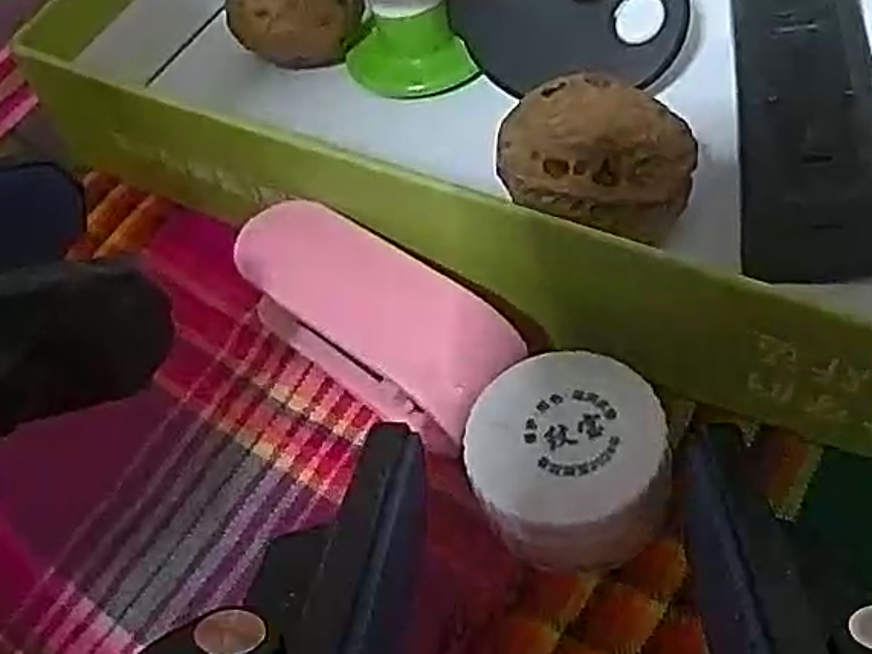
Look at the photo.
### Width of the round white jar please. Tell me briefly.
Looks like 2.6 centimeters.

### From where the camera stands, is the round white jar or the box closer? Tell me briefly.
That's the round white jar.

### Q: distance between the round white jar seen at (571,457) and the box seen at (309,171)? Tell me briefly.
Close to 5.8 centimeters.

